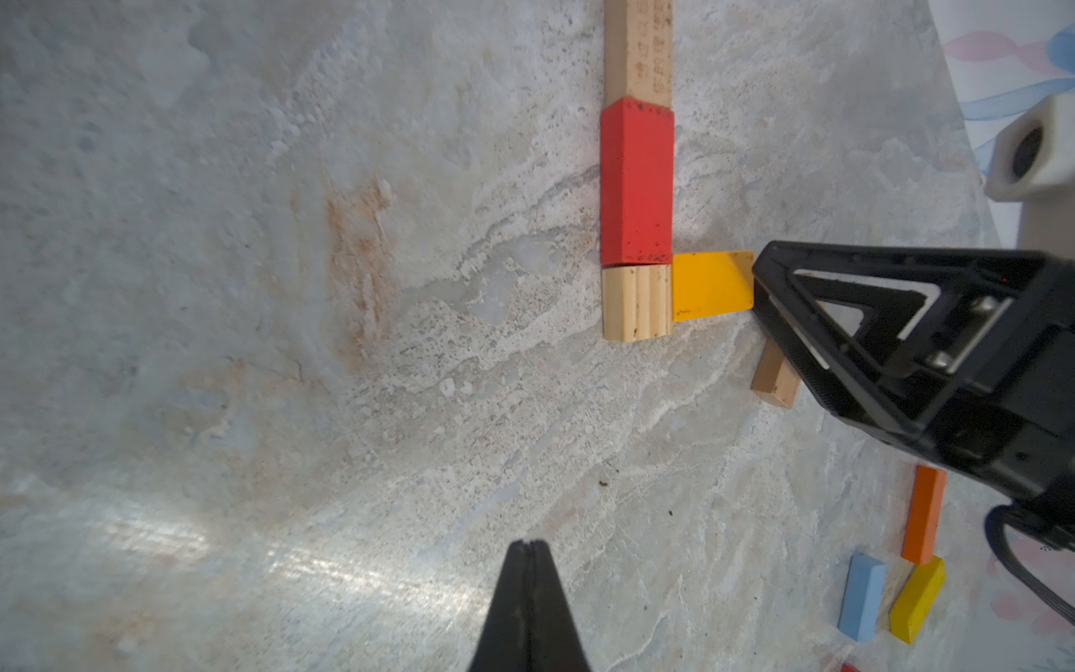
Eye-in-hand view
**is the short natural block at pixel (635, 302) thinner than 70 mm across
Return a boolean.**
True

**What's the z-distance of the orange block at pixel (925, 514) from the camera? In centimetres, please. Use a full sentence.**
Looking through the camera, the orange block at pixel (925, 514) is about 36.9 cm away.

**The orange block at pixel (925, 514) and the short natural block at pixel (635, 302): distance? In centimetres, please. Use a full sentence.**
A straight line from the orange block at pixel (925, 514) to the short natural block at pixel (635, 302) would be 44.0 cm long.

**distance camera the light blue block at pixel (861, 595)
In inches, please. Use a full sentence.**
The estimated depth of the light blue block at pixel (861, 595) from the camera is 12.3 in.

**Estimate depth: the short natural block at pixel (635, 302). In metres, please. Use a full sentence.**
From the lens, the short natural block at pixel (635, 302) is about 0.160 m away.

